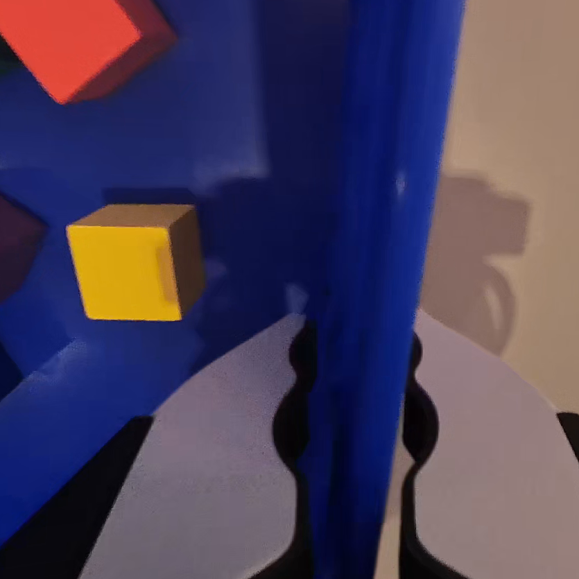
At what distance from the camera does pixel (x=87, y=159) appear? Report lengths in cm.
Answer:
16.9 cm
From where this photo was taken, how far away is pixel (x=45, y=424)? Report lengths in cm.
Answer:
20.2 cm
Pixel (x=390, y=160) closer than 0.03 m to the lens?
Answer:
No
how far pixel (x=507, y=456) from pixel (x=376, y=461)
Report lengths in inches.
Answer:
0.8 in
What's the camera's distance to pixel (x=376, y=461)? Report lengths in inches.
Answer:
3.4 in
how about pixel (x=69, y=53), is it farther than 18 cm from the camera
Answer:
No
